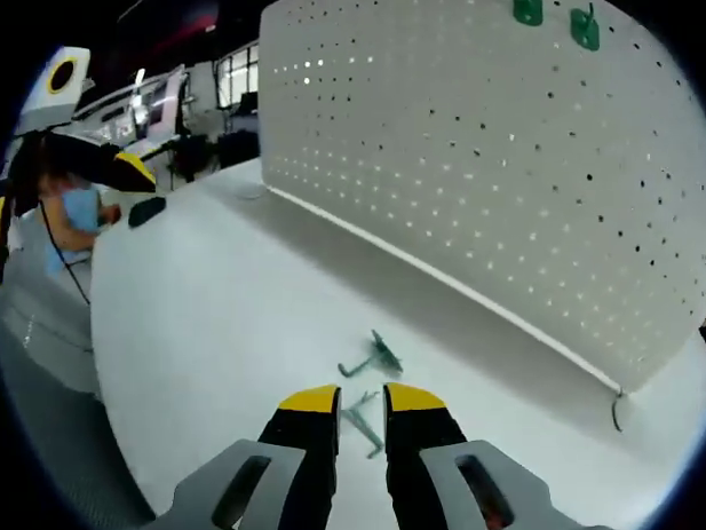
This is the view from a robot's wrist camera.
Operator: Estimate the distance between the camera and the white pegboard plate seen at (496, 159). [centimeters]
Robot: Approx. 17.0cm.
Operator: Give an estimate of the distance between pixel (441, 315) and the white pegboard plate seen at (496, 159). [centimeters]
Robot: Approx. 16.0cm.
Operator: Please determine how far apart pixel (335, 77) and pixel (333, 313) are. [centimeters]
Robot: Approx. 27.0cm.
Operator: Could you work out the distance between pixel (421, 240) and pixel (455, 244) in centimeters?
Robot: Approx. 4.2cm.
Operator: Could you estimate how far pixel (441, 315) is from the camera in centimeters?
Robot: Approx. 23.2cm.
